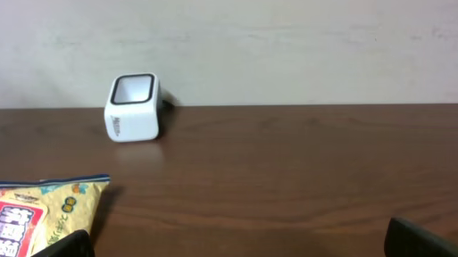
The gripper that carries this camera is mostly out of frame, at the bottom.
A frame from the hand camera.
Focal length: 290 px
**In the approach direction, what's the distance between the fingertips and the snack bag at (36, 211), in cm? Reply in plain English.**
Close to 17.0 centimeters.

**How far left or right of the fingertips is the snack bag at (36, 211), in cm? Reply in plain English.**
About 20.4 centimeters left, I think.

